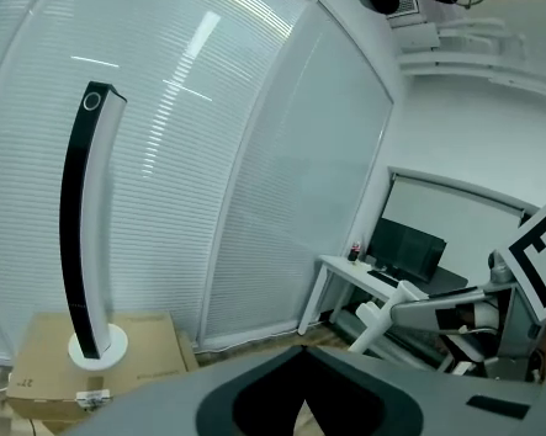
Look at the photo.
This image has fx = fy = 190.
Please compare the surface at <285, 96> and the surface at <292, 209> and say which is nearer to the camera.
The surface at <285, 96>.

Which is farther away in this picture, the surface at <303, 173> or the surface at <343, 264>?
The surface at <343, 264>.

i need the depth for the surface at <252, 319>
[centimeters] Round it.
123 cm.

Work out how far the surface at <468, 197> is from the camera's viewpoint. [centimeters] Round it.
113 cm.

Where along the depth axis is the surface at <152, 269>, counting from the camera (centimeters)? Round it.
81 cm.

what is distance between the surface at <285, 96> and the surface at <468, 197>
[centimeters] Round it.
171 cm.

